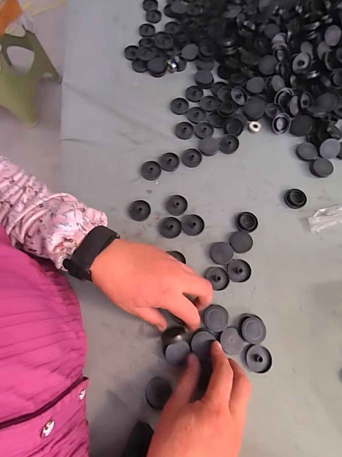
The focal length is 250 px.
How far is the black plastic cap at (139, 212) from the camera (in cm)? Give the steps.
Edge pixels: (127, 210), (150, 210)
True size ≈ 3.6 cm
Apparent size = 150 − 127 = 23 px
Depth = focal length × true size / apparent size = 250 × 3.6 / 23 = 39.1 cm
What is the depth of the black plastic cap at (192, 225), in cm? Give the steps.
Edge pixels: (181, 225), (204, 225)
True size ≈ 3.5 cm
Apparent size = 204 − 181 = 23 px
Depth = focal length × true size / apparent size = 250 × 3.5 / 23 = 38.0 cm
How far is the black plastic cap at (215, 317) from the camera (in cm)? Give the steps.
Edge pixels: (215, 304), (215, 333)
True size ≈ 3.9 cm
Apparent size = 333 − 304 = 29 px
Depth = focal length × true size / apparent size = 250 × 3.9 / 29 = 33.6 cm
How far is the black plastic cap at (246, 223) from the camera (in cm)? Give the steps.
Edge pixels: (235, 222), (258, 222)
True size ≈ 3.5 cm
Apparent size = 258 − 235 = 23 px
Depth = focal length × true size / apparent size = 250 × 3.5 / 23 = 38.0 cm
